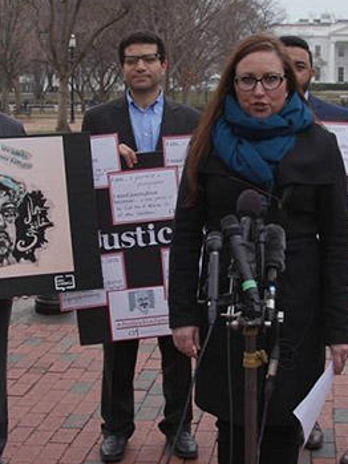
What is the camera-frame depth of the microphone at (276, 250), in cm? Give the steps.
Edge pixels: (273, 223), (273, 283)
Physical size across the view ~ 18.7 cm
Size in pixels = 283 - 223 = 60 px
Focal length ~ 830 px
Depth = focal length * physical size / size in pixels = 830 * 18.7 / 60 = 258.7 cm
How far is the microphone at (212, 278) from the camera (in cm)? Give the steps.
Edge pixels: (214, 231), (209, 324)
Physical size across the view ~ 28.6 cm
Size in pixels = sqrt((214 - 209)**2 + (324 - 231)**2) = 93 px
Depth = focal length * physical size / size in pixels = 830 * 28.6 / 93 = 255.2 cm
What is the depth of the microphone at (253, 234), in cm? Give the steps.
Edge pixels: (252, 189), (252, 278)
Physical size across the view ~ 27.8 cm
Size in pixels = 278 - 189 = 89 px
Depth = focal length * physical size / size in pixels = 830 * 27.8 / 89 = 259.3 cm
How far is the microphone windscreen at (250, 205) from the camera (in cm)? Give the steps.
Edge pixels: (235, 203), (268, 203)
Physical size across the view ~ 10.3 cm
Size in pixels = 268 - 235 = 33 px
Depth = focal length * physical size / size in pixels = 830 * 10.3 / 33 = 259.1 cm
